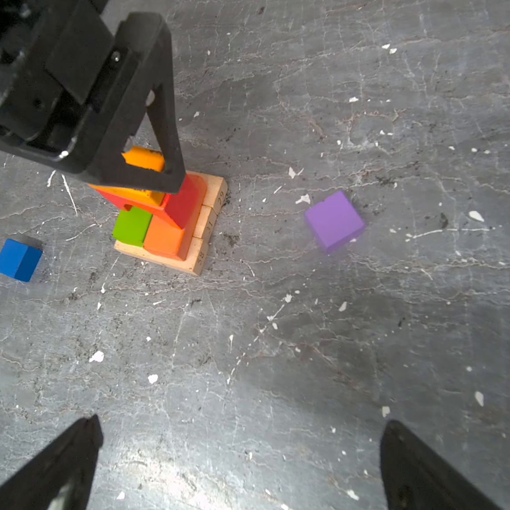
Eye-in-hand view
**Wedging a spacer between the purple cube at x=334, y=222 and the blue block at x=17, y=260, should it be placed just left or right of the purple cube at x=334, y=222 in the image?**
left

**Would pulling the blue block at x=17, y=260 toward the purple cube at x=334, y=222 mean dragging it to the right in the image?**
yes

